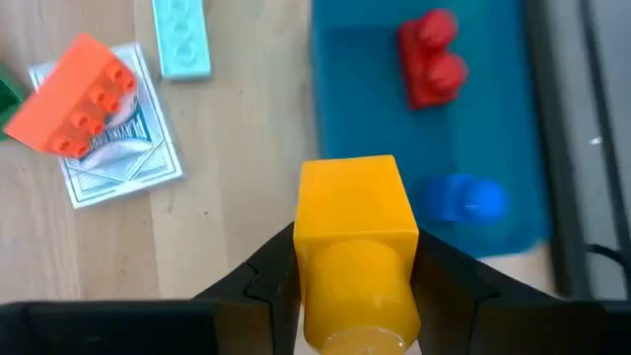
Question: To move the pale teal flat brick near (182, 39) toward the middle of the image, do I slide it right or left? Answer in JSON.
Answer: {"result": "right"}

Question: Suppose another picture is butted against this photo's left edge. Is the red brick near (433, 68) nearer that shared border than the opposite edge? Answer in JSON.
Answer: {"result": "no"}

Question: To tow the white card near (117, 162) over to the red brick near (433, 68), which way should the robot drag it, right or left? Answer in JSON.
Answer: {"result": "right"}

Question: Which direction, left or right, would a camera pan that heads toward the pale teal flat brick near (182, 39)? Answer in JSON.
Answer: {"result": "left"}

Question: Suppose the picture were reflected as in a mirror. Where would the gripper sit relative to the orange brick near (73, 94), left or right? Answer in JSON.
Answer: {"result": "left"}

